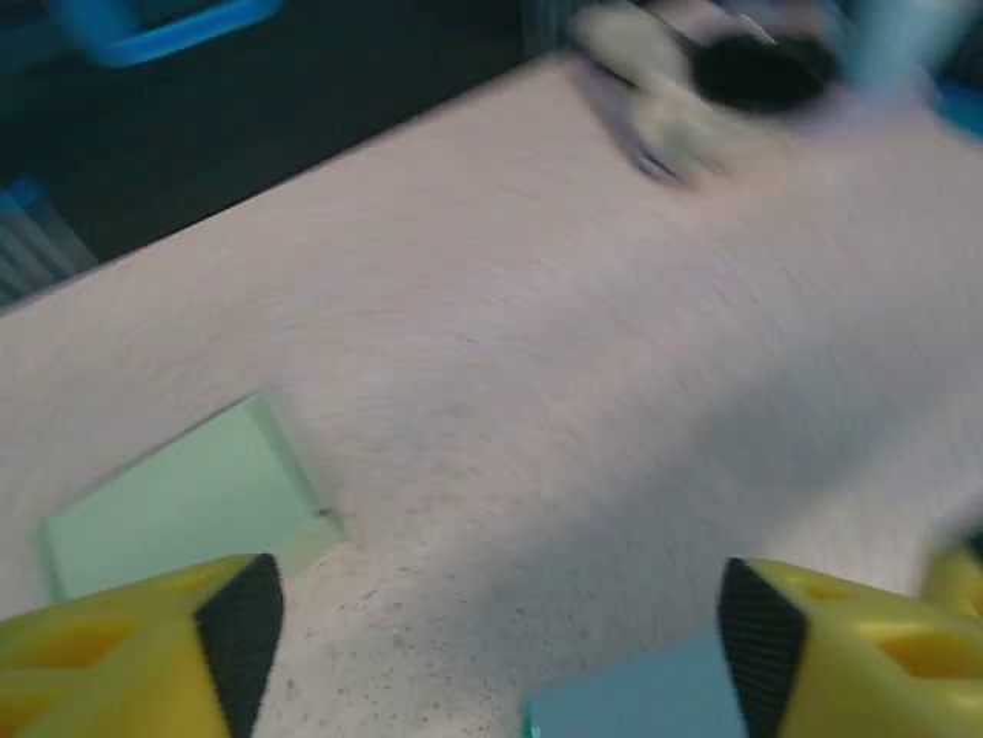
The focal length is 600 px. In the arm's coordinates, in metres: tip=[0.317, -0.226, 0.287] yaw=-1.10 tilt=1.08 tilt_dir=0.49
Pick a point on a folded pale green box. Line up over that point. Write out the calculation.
Folded pale green box: pixel (169, 508)
Where the gripper would land: (517, 722)
Offset right in the picture ≈ -0.206 m
Offset up in the picture ≈ 0.106 m
Picture right, in the arm's axes = (cos(yaw), sin(yaw)) = (cos(-1.10), sin(-1.10)) = (0.454, -0.891)
Picture up, in the arm's axes = (-sin(yaw), cos(yaw)) = (0.891, 0.454)
Move = offset right × picture right + offset up × picture up = -0.206 × (0.454, -0.891) + 0.106 × (0.891, 0.454) = (0.001, 0.232) m
New position = tip + move = (0.317, -0.226) + (0.001, 0.232) = (0.318, 0.006) m
Distance to move = √(0.001² + 0.232²) = 0.232 m
Lined up to begin with (within 0.02 m)? 0.232 ≥ 0.02, so no
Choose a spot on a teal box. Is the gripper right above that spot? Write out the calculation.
Teal box: pixel (645, 704)
Where the gripper would land: (517, 722)
Offset right in the picture ≈ 0.069 m
Offset up in the picture ≈ 0.008 m
Picture right, in the arm's axes = (cos(yaw), sin(yaw)) = (cos(-1.10), sin(-1.10)) = (0.454, -0.891)
Picture up, in the arm's axes = (-sin(yaw), cos(yaw)) = (0.891, 0.454)
Move = offset right × picture right + offset up × picture up = 0.069 × (0.454, -0.891) + 0.008 × (0.891, 0.454) = (0.038, -0.058) m
New position = tip + move = (0.317, -0.226) + (0.038, -0.058) = (0.355, -0.284) m
Distance to move = √(0.038² + (-0.058)²) = 0.069 m
Lined up (within 0.02 m)? 0.069 ≥ 0.02, so no
